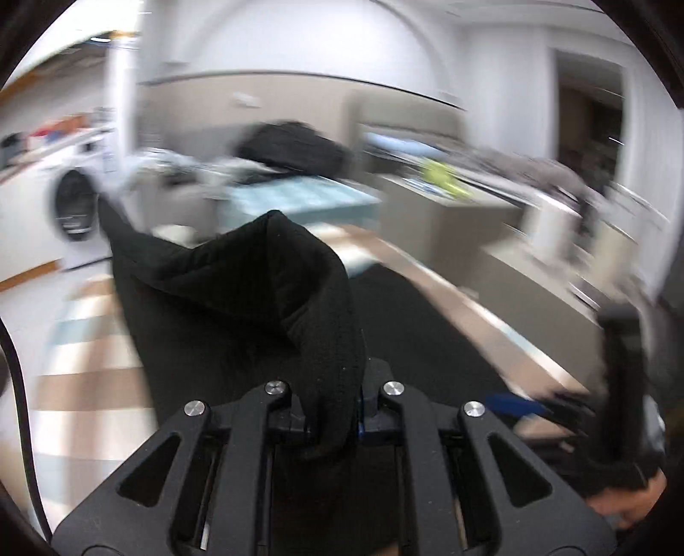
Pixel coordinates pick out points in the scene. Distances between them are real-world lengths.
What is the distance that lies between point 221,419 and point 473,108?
456.7 centimetres

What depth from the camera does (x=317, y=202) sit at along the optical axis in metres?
1.212

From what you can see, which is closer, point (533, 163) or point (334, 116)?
point (533, 163)

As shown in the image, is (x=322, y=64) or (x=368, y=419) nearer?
(x=368, y=419)

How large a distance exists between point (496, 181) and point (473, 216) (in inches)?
52.96

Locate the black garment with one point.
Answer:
[265, 291]

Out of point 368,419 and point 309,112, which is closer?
point 368,419

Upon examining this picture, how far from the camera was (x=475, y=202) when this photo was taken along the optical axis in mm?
876

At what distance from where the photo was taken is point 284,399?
2.95 inches

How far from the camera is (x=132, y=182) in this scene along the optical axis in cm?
117.5

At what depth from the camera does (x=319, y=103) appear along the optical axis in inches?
98.15

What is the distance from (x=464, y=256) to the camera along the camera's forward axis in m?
0.947

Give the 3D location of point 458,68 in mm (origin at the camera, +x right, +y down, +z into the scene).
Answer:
(2015, -3297, 2948)

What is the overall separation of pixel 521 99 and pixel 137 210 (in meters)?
4.344

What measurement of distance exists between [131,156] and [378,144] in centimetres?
264.3

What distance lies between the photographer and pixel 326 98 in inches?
98.14

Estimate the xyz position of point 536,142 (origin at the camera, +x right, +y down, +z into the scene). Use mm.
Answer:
(2626, -1687, 2345)

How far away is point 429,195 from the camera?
84.8 centimetres
